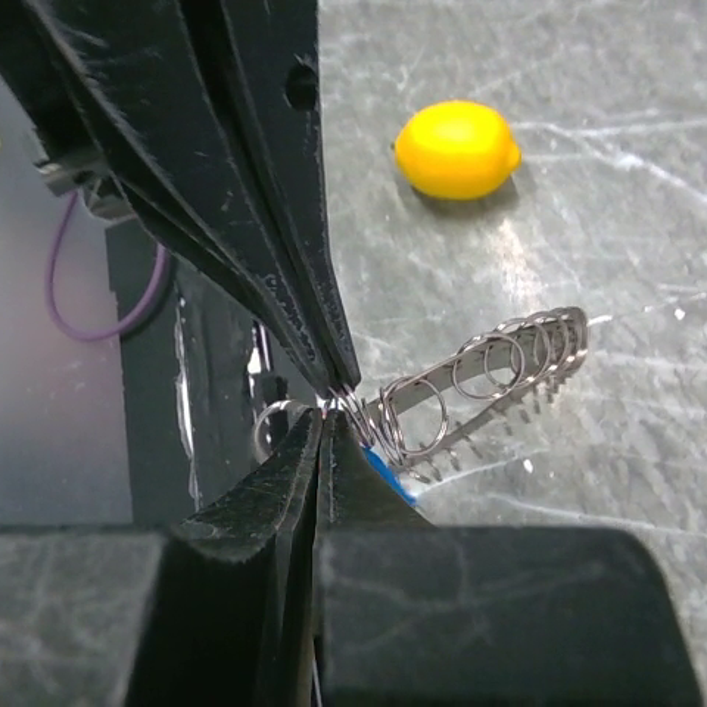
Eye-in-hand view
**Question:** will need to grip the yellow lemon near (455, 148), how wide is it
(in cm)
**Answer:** 8.8

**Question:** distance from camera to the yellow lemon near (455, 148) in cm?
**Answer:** 39.5

